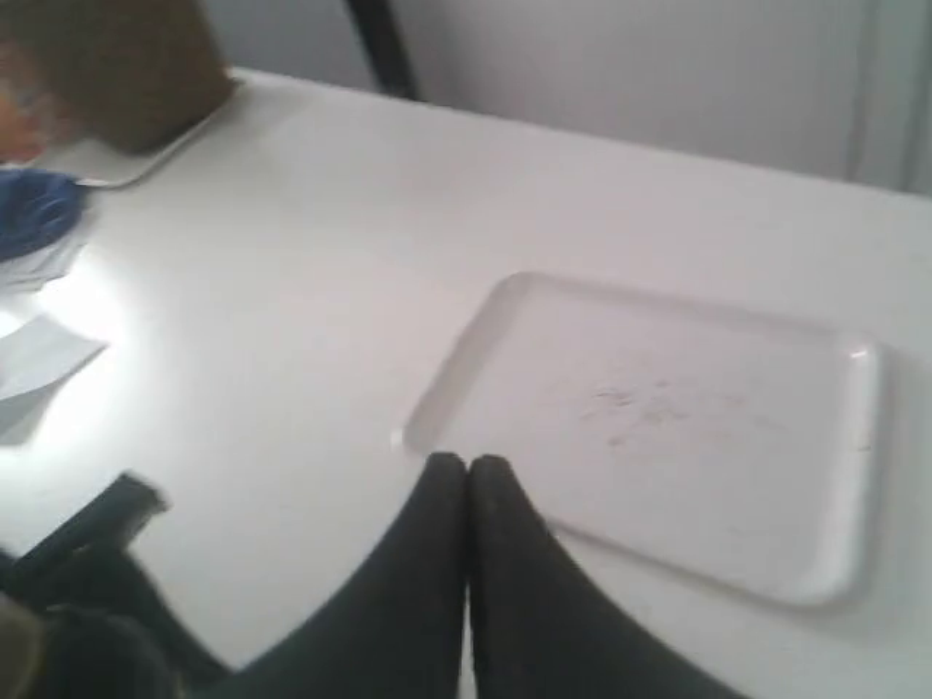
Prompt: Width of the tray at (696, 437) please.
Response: 26.7 cm.

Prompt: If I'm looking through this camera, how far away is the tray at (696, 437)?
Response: 42.7 cm.

